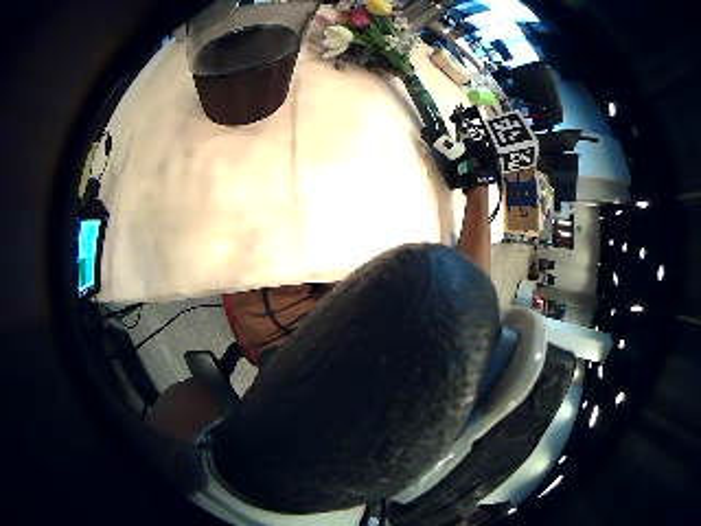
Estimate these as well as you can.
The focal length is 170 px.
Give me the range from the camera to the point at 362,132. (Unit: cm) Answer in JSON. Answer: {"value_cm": 22.5}
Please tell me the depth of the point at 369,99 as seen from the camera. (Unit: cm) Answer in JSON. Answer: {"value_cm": 22.9}
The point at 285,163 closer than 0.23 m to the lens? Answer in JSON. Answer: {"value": true}
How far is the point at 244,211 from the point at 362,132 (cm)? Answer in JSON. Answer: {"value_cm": 18.8}
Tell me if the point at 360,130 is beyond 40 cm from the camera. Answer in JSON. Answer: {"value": false}
